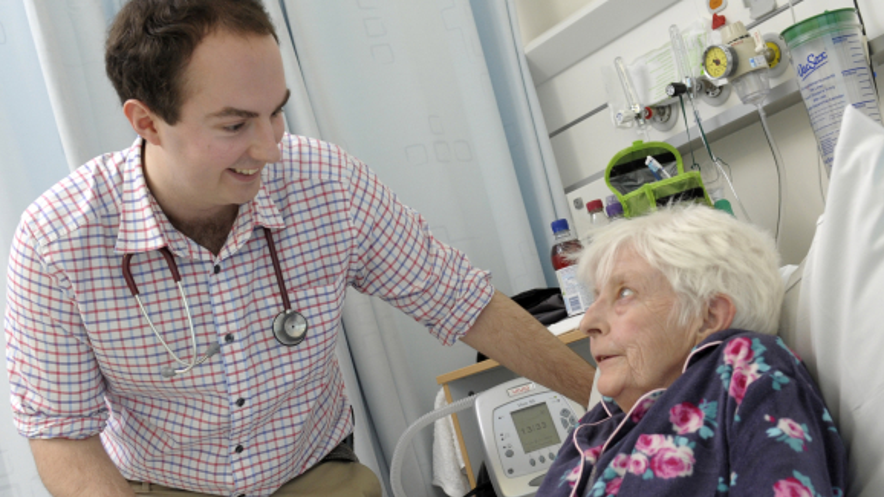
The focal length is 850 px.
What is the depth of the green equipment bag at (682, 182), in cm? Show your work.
Edge pixels: (604, 180), (703, 180)
Physical size ≈ 23.8 cm
Size in the image = 703 - 604 = 99 px
Depth = focal length * physical size / size in the image = 850 * 23.8 / 99 = 204.3 cm
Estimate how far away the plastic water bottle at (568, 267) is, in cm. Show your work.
Edge pixels: (561, 218), (575, 315)
Physical size ≈ 22.7 cm
Size in the image = sqrt((575 - 561)^2 + (315 - 218)^2) = 98 px
Depth = focal length * physical size / size in the image = 850 * 22.7 / 98 = 196.9 cm
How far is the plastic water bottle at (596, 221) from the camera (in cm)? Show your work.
Edge pixels: (592, 200), (590, 242)
Physical size ≈ 10.5 cm
Size in the image = sqrt((592 - 590)^2 + (242 - 200)^2) = 42 px
Depth = focal length * physical size / size in the image = 850 * 10.5 / 42 = 212.5 cm
